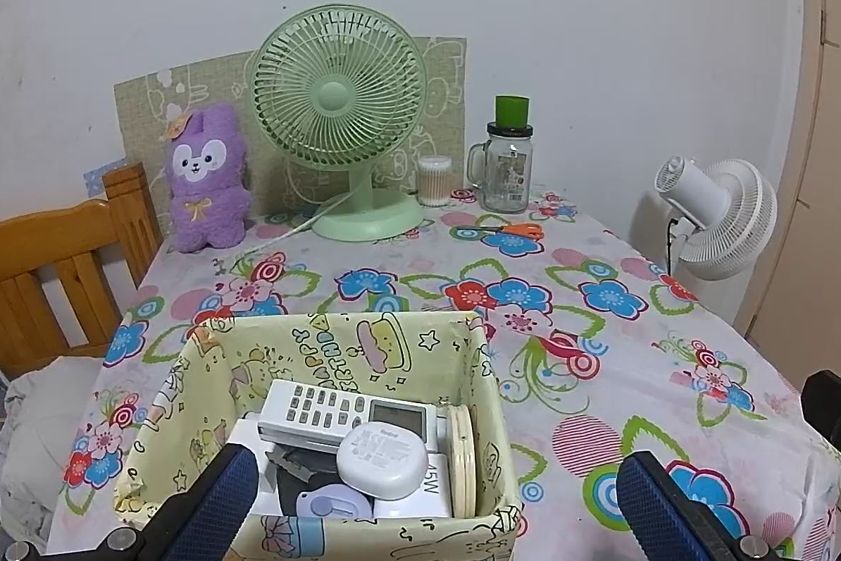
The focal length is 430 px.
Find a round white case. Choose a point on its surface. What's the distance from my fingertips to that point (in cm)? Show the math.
Where the fingertips would meet: at (432, 437), depth ≈ 13.1 cm
Round white case: at (384, 456), depth ≈ 23.6 cm
Ahead = object depth − fingertip depth = 23.6 − 13.1 = 10.5 cm
Right of the fingertips ≈ -2.7 cm
Down from the fingertips ≈ 4.0 cm
Straight-line distance = √(ahead² + right² + down²) = √(10.5² + (-2.7)² + 4.0²) = 11.6 cm
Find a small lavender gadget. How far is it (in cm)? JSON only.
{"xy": [332, 502], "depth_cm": 23.2}
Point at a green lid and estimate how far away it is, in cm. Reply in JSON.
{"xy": [512, 111], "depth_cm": 58.6}
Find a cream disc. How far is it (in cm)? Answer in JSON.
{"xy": [463, 459], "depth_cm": 21.3}
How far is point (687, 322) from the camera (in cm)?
43.6
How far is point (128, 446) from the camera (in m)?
0.294
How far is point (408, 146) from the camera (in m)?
0.707
